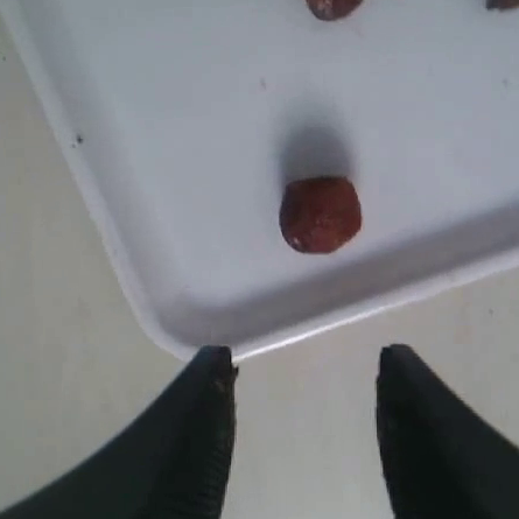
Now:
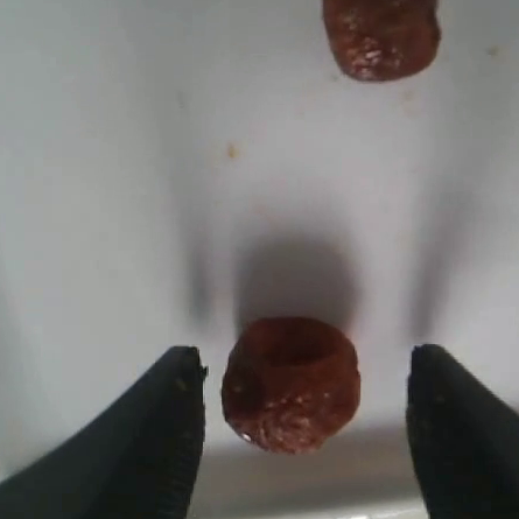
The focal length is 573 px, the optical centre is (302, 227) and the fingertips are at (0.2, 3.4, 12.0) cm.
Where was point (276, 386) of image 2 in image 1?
[310, 201]
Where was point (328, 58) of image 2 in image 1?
[306, 11]
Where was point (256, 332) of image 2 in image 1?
[295, 186]
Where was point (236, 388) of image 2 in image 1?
[286, 213]
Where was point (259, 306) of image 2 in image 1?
[295, 170]
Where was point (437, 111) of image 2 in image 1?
[374, 35]
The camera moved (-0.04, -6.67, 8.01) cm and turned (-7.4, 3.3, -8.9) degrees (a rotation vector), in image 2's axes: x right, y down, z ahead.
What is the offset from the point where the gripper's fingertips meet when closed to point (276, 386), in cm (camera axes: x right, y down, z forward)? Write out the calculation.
Same point in image 1: (310, 201)
Lens distortion: small
Corrected for the turn = (310, 201) rotated by (7.4, -3.3, 8.9) degrees = (287, 125)
Parallax in y = 125 - 386 = -261 px
Pixels from centre = 125 - 227 = -102 px
Depth = (focal length × move down - pixels from centre × move ahead) / parallax = (573 × (-6.67) - (-102) × 8.01) / (-261) = (-3821.91 - (-817.02)) / (-261) = -3004.89 / (-261) = 11.5 cm
Right of the camera = (x - centre x) × depth / focal length = (276 - 302) × 11.5 / 573 = -0.5 cm
Down from the camera = (y - centre y) × depth / focal length = (386 - 227) × 11.5 / 573 = 3.2 cm
From the fingertips = (right, down, depth) - fingertips = (-0.5, 3.2, 11.5) - (0.2, 3.4, 12.0) = (-0.7, -0.2, -0.5) cm
Would the fingertips close on that exact spot? yes
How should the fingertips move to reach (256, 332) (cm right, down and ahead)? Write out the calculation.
Same point in image 1: (295, 186)
Lens distortion: small
Corrected for the turn = (295, 186) rotated by (7.4, -3.3, 8.9) degrees = (274, 107)
Parallax in y = 107 - 332 = -225 px
Pixels from centre = 107 - 227 = -120 px
Depth = (focal length × move down - pixels from centre × move ahead) / parallax = (573 × (-6.67) - (-120) × 8.01) / (-225) = (-3821.91 - (-961.2)) / (-225) = -2860.71 / (-225) = 12.7 cm
Right of the camera = (x - centre x) × depth / focal length = (256 - 302) × 12.7 / 573 = -1.0 cm
Down from the camera = (y - centre y) × depth / focal length = (332 - 227) × 12.7 / 573 = 2.3 cm
From the fingertips = (right, down, depth) - fingertips = (-1.0, 2.3, 12.7) - (0.2, 3.4, 12.0) = (-1.2, -1.1, 0.7) cm
Would the fingertips close on that exact spot? maybe
